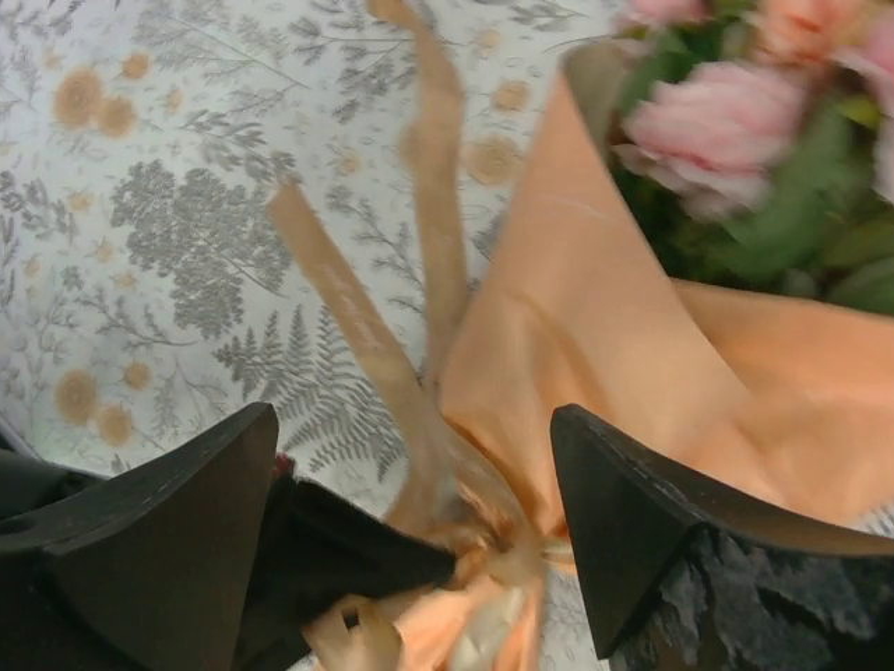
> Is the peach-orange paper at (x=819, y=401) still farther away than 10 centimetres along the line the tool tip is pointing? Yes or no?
No
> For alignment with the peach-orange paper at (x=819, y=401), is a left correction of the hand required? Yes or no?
No
